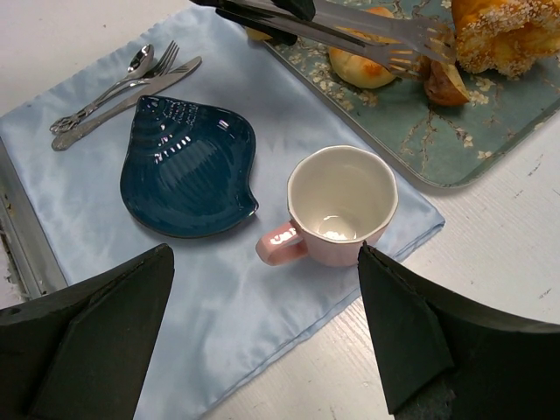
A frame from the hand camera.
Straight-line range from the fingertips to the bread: 32.6 cm.
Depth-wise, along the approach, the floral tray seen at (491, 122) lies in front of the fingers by 24.9 cm.
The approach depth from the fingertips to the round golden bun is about 30.9 cm.
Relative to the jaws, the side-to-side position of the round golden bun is 10.2 cm right.
